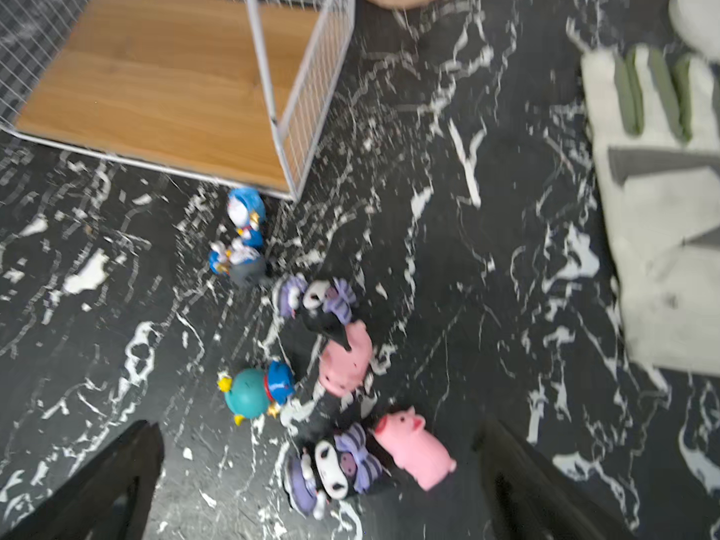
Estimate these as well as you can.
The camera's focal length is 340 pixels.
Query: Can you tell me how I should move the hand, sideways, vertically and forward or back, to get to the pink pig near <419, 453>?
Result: right by 0.058 m, down by 0.107 m and forward by 0.066 m
